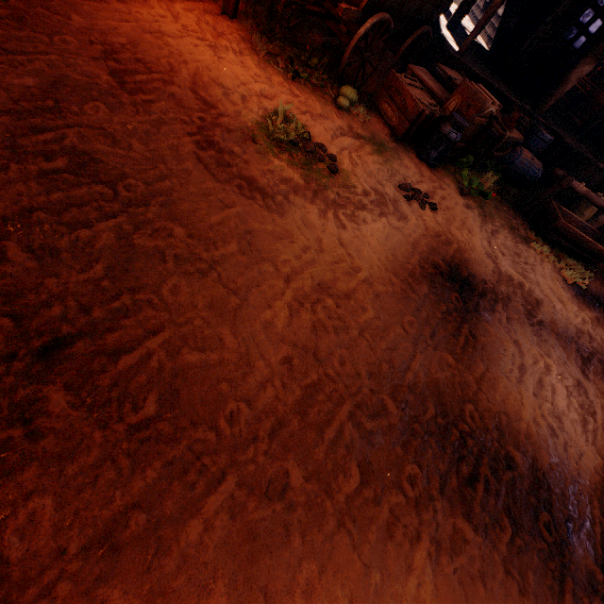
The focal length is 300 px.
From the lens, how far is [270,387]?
212 cm

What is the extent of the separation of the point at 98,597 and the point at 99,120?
334 cm

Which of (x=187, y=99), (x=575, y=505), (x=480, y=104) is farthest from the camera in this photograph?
(x=480, y=104)

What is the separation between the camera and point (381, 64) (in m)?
7.18

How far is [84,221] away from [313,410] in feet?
6.96

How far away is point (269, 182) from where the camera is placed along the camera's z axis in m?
3.23

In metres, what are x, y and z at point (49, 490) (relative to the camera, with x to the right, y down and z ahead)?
(-1.19, 0.89, 1.42)

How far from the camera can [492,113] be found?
5.16 m

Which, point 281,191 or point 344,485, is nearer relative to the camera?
point 344,485

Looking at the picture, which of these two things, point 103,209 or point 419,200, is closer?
point 103,209

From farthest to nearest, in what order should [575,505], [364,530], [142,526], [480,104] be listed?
1. [480,104]
2. [575,505]
3. [364,530]
4. [142,526]

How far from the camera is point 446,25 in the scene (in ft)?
25.1

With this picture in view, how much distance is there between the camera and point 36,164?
7.22 ft

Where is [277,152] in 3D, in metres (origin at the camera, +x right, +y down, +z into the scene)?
(-0.28, -1.77, 3.57)

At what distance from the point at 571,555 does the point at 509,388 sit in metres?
1.38

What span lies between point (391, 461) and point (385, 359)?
32.5 inches

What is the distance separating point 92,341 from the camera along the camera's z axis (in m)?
1.80

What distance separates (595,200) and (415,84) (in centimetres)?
406

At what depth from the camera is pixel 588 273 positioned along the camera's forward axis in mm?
5582

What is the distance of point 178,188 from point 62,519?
7.81 ft

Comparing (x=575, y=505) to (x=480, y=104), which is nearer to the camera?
(x=575, y=505)

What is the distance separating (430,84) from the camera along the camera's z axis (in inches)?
217

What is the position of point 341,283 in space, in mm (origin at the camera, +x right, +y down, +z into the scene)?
(378, -178, 2914)
